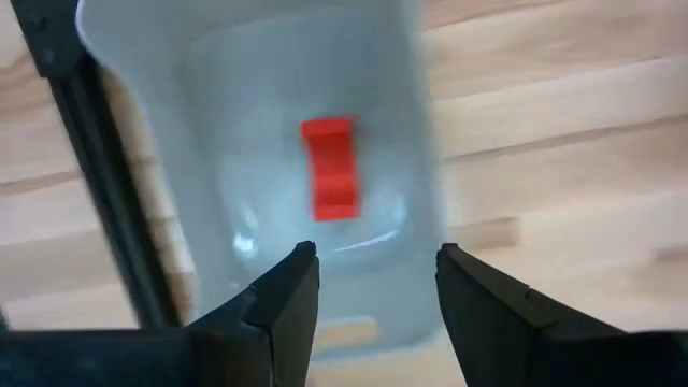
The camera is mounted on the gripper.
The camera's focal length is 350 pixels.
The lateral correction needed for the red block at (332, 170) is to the left.
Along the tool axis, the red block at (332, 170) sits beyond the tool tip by 12 centimeters.
